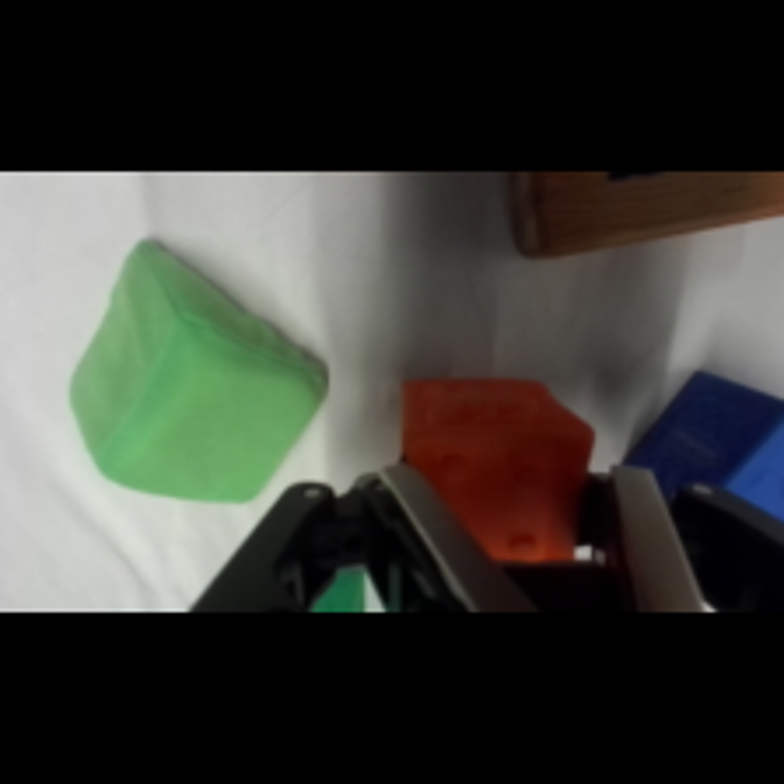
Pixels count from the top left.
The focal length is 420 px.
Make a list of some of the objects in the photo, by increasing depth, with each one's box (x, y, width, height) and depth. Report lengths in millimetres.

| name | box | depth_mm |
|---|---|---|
| wooden box | [511, 172, 273, 87] | 138 |
| light green block | [70, 242, 256, 262] | 152 |
| blue block | [626, 374, 158, 148] | 159 |

